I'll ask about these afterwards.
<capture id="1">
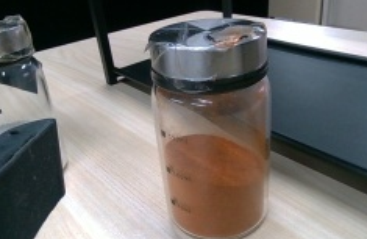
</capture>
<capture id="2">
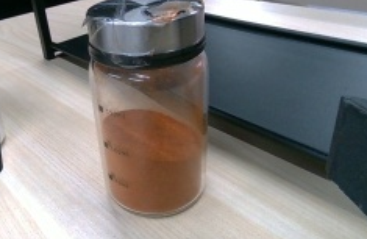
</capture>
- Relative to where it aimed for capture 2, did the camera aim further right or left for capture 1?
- Left.
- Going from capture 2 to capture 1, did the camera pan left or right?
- Left.
